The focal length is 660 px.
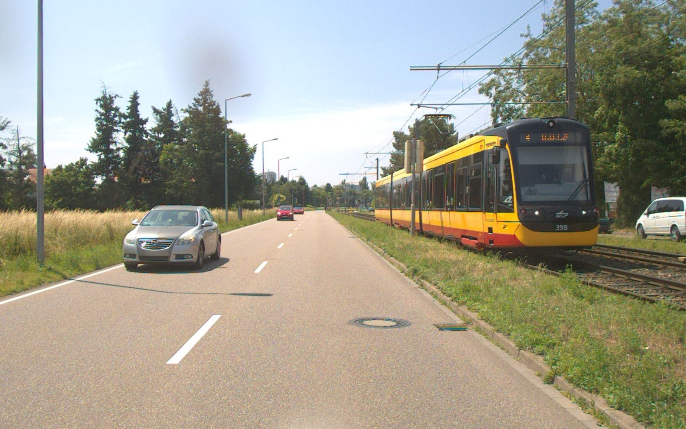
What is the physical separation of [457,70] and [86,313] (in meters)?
23.7

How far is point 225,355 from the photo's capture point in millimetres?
6866

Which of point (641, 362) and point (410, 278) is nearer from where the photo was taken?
point (641, 362)

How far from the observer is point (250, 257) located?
1957 cm

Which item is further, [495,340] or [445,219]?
[445,219]

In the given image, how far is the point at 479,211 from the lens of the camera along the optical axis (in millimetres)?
18198

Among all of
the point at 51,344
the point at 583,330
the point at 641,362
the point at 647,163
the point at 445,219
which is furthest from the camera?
the point at 647,163

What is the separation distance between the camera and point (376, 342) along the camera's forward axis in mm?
7625

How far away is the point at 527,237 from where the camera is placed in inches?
634

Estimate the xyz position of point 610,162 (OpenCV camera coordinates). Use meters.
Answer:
(16.30, -3.03, 40.13)

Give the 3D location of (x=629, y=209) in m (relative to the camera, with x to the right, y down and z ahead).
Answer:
(17.77, -0.28, 40.89)

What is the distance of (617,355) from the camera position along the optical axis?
19.4 ft

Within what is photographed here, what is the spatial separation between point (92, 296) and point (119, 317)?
7.89ft

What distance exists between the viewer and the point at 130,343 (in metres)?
7.50

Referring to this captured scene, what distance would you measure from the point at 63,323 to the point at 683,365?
23.9 ft

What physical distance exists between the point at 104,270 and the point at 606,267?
11.7 metres

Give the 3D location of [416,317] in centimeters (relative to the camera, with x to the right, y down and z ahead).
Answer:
(106, 142, 949)

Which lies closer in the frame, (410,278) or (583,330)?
(583,330)

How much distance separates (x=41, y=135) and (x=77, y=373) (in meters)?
9.53

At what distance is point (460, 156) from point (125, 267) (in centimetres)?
1061

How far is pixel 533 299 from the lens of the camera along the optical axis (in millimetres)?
9195

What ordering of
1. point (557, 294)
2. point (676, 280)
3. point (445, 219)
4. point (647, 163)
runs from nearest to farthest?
point (557, 294)
point (676, 280)
point (445, 219)
point (647, 163)

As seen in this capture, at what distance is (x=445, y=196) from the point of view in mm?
23107
